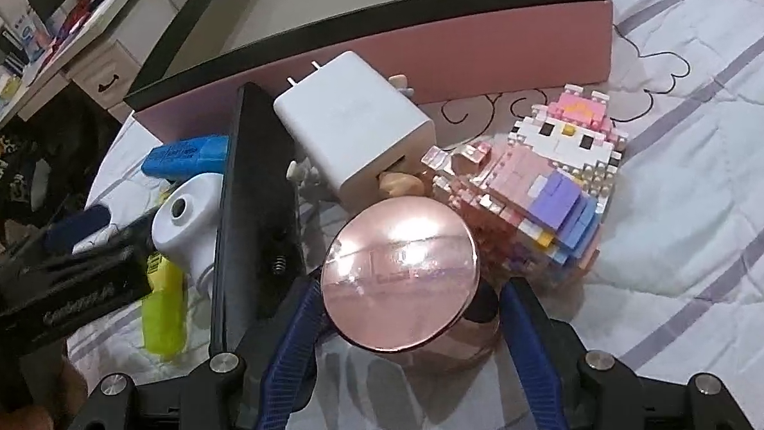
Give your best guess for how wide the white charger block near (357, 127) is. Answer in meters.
0.039 m
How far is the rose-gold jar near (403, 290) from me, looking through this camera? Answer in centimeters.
9.9 cm
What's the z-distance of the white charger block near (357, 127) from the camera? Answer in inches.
5.2 in
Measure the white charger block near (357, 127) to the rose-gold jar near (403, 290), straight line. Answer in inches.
2.3 in
